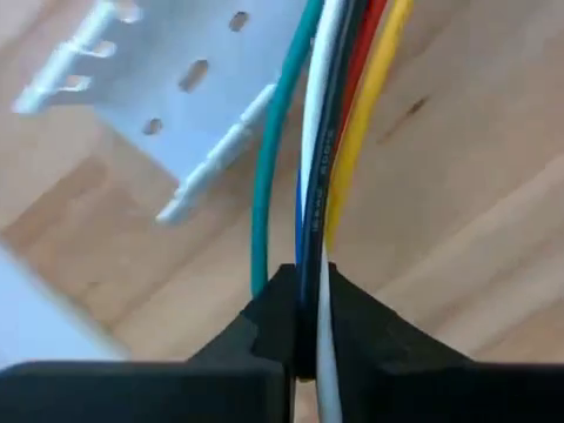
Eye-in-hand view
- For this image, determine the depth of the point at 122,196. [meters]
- Approx. 0.159 meters.
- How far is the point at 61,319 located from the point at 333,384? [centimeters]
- Approx. 15.0 centimeters.
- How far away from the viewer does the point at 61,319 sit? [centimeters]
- Approx. 17.3 centimeters.
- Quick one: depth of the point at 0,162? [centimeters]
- Approx. 15.1 centimeters.
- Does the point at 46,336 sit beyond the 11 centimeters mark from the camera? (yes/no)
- Yes.
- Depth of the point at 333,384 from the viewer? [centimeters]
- Approx. 7.7 centimeters.
